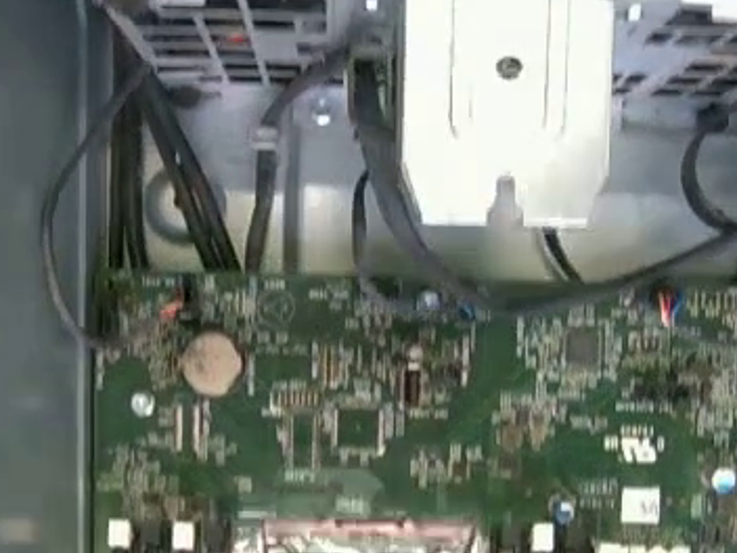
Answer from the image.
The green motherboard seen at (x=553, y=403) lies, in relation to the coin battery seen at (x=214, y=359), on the right side of it in the image.
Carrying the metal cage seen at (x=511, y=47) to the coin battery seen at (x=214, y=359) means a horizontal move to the left in the frame.
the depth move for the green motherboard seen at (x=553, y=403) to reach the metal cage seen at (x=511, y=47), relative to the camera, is closer
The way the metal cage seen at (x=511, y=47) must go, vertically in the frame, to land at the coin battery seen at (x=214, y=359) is down.
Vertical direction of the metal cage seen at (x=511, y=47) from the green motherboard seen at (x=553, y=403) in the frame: up
